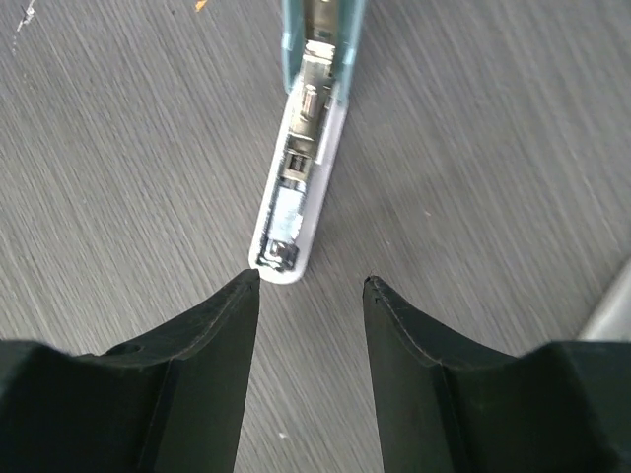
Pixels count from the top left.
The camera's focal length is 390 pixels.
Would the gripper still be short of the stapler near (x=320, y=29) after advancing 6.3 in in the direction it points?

no

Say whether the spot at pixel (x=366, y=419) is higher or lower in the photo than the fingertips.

lower

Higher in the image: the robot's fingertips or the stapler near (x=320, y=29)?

the stapler near (x=320, y=29)

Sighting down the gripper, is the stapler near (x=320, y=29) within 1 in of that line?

no

